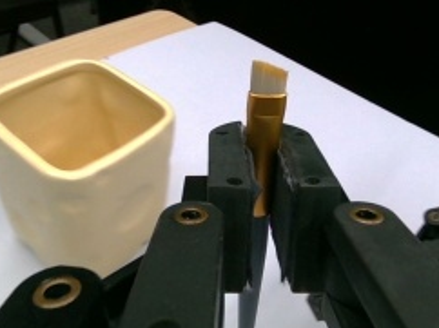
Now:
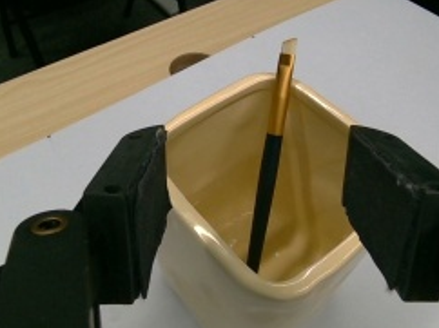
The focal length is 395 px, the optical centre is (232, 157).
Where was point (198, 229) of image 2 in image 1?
[16, 146]
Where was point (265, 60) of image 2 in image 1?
hidden
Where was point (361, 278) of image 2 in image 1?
hidden
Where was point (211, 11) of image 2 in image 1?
[74, 41]
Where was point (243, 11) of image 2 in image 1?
[104, 42]
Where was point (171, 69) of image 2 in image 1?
hidden
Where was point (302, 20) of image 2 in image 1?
[151, 46]
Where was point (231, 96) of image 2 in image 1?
[53, 73]
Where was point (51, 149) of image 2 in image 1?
out of view
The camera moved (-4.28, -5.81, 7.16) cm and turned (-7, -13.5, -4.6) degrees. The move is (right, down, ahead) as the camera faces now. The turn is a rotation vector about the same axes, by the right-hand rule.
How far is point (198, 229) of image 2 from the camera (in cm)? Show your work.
In image 1: (16, 146)
Lens distortion: small
Without the rotation = (16, 146) rotated by (7, 13.5, 4.6) degrees = (126, 88)
Parallax in y = 88 − 229 = -141 px
Pixels from centre = 88 − 157 = -69 px
Depth = (focal length × move down − pixels from centre × move ahead) ÷ parallax = (395 × (-5.81) − (-69) × 7.16) ÷ (-141) = (-2294.95 − (-494.04)) ÷ (-141) = -1800.91 ÷ (-141) = 12.8 cm
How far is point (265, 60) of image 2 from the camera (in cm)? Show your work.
In image 1: hidden, so can't triangulate
Depth by eye ≈ 35.0 cm
